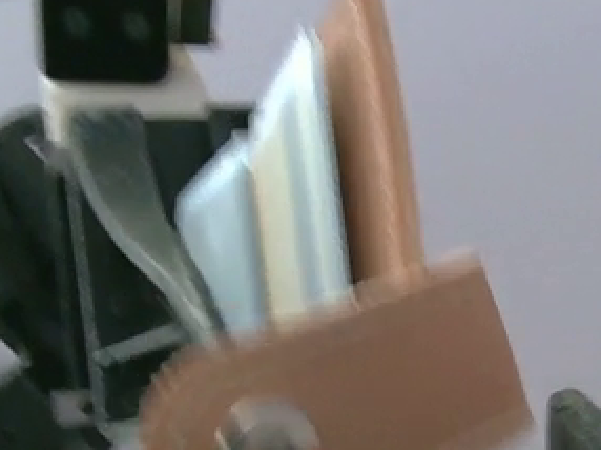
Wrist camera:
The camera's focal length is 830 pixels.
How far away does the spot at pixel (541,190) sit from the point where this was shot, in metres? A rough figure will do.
about 0.63 m
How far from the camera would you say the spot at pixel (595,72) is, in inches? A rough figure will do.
about 25 in
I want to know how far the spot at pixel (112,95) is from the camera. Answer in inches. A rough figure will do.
about 11 in
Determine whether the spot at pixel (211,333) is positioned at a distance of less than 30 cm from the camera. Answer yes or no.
yes
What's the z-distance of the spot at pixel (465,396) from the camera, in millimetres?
about 88 mm
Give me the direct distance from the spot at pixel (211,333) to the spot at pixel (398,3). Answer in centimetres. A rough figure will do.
about 49 cm
